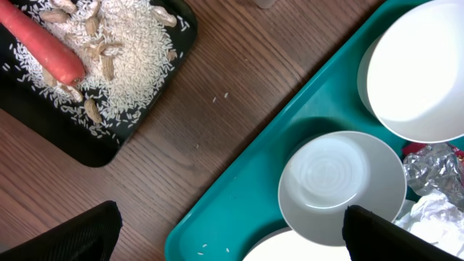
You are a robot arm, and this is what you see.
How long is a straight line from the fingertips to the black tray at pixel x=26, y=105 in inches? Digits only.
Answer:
11
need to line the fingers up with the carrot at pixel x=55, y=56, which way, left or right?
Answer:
left
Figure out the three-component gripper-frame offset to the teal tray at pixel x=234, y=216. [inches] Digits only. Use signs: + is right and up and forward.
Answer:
0, -6, 6
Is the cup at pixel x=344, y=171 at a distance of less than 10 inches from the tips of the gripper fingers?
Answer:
yes
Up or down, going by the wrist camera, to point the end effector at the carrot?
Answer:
up
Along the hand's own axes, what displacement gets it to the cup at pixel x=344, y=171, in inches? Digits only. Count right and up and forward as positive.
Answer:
5, -3, 6
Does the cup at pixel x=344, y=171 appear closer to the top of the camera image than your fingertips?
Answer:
yes
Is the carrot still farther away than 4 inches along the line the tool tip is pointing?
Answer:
yes
